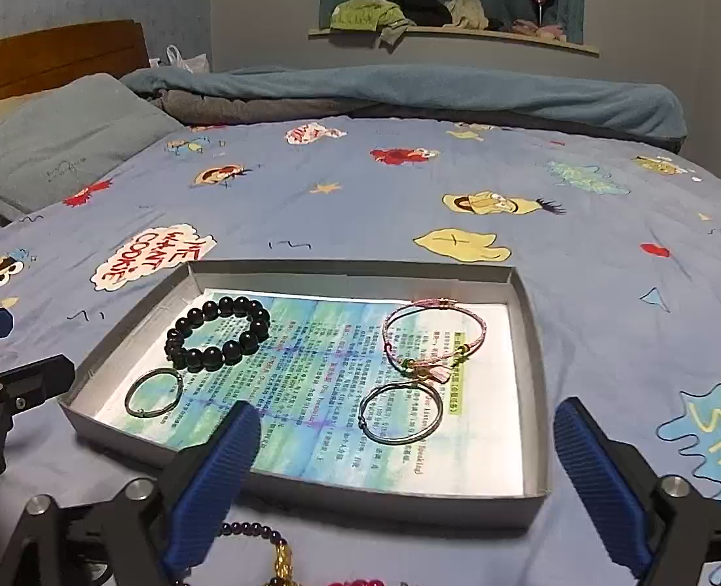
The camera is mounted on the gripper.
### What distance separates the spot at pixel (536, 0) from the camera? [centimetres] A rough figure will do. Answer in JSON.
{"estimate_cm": 194}

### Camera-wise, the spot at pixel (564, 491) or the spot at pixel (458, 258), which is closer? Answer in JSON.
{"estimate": "spot at pixel (564, 491)"}

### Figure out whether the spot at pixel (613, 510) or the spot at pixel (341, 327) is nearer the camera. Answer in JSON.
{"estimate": "spot at pixel (613, 510)"}

